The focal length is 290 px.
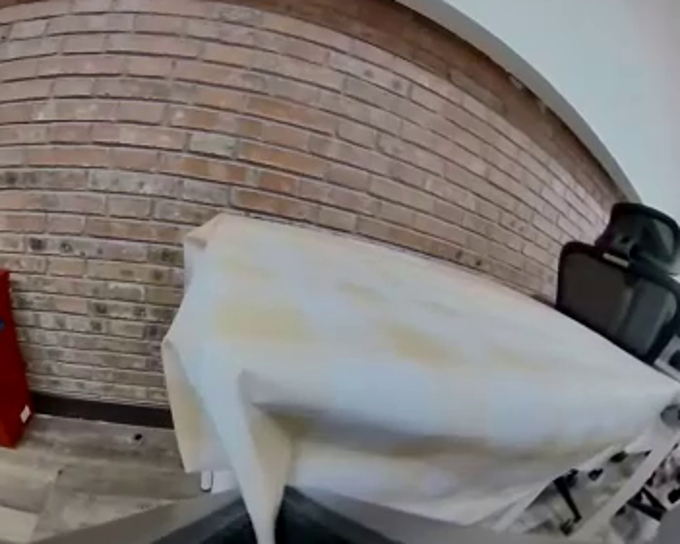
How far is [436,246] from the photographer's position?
3.340 ft

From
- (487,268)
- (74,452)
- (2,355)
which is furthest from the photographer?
(487,268)

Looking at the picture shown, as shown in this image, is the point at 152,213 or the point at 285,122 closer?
the point at 152,213

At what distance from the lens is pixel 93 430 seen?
0.663m

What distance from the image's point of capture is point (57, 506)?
1.218ft

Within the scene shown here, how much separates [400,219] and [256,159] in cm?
45.5

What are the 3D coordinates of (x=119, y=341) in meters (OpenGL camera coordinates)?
(-0.657, -0.185, -0.704)

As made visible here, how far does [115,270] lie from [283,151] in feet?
1.817

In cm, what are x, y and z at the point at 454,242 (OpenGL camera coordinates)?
(39.3, 10.7, -104.0)

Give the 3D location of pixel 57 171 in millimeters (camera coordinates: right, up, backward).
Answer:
(-686, 309, -542)

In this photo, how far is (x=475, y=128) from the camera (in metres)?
0.954

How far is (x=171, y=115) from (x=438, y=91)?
75.1 centimetres

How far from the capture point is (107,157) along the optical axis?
0.592 m

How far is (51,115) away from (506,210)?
1435 mm

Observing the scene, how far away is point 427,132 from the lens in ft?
2.941

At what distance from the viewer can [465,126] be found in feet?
3.083

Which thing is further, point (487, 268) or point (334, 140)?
point (487, 268)

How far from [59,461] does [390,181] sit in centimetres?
132.4

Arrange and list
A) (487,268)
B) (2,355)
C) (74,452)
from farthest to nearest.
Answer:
(487,268) → (74,452) → (2,355)

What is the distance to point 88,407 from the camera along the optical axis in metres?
0.688

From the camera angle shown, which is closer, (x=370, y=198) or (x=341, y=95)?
(x=341, y=95)

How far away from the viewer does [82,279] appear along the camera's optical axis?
0.625 m

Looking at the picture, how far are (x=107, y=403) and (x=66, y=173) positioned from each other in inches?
29.26
